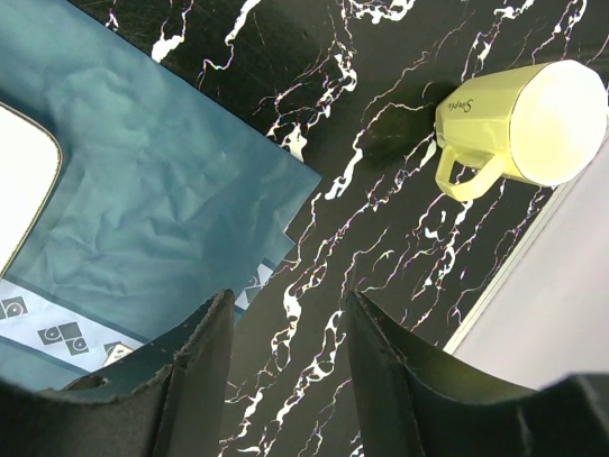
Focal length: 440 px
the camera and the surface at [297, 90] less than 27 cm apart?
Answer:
nope
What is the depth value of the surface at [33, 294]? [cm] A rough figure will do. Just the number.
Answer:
34
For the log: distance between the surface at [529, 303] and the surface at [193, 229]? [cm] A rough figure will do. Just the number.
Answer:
37
